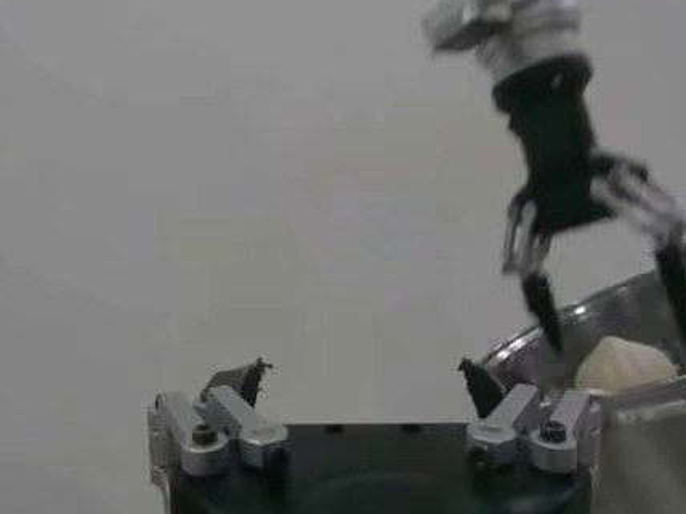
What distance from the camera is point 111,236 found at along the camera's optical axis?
654 millimetres

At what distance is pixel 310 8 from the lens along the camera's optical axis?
27.85 inches

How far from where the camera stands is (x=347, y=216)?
0.69 metres

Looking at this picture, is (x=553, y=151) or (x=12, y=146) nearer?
(x=553, y=151)

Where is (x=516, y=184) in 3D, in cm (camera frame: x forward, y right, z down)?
(72.0, 23.7, -9.8)

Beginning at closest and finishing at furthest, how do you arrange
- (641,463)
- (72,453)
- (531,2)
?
(641,463) < (531,2) < (72,453)

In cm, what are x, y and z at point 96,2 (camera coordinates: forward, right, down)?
(66.8, -31.9, -32.9)

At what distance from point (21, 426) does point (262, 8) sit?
0.61 meters

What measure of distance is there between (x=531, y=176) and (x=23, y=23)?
0.66 m

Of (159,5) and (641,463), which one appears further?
(159,5)

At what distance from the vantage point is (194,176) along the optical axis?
0.67 metres

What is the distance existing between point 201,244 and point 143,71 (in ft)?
0.78

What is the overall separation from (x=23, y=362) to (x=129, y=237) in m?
0.20

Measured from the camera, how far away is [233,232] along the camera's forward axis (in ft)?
2.20

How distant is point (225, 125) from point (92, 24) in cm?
21.3

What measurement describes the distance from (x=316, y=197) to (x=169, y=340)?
0.26m

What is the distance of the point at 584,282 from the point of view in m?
0.71

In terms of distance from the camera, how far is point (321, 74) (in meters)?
0.70

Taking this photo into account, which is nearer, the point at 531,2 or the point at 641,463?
the point at 641,463

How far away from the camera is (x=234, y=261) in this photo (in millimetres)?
667

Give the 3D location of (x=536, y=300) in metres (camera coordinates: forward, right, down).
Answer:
(0.388, 0.141, 0.032)

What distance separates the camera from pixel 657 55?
77.8 cm

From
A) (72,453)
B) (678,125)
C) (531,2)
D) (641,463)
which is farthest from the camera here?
(678,125)
